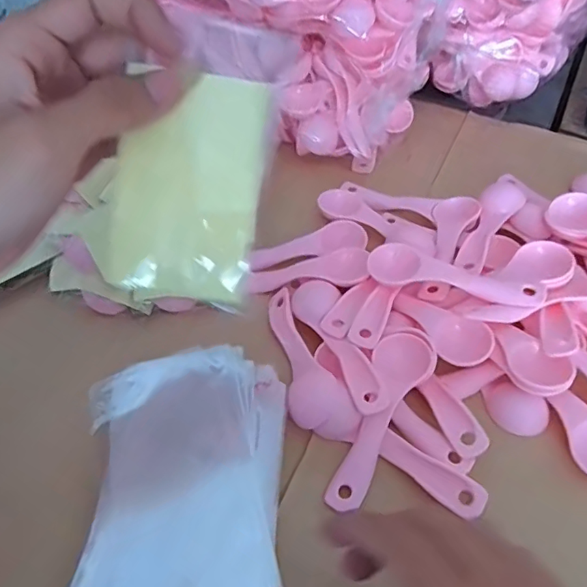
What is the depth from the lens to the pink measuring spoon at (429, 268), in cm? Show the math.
Edge pixels: (366, 260), (546, 291)
Physical span across the line of sight ~ 12.3 cm
Span in pixels = sqrt((546 - 366)**2 + (291 - 260)**2) = 183 px
Focal length ~ 510 px
Depth = focal length * physical span / span in pixels = 510 * 12.3 / 183 = 34.3 cm
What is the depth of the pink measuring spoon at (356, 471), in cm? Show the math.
Edge pixels: (417, 336), (326, 503)
Physical span across the line of sight ~ 11.1 cm
Span in pixels = sqrt((417 - 326)**2 + (503 - 336)**2) = 190 px
Depth = focal length * physical span / span in pixels = 510 * 11.1 / 190 = 29.8 cm
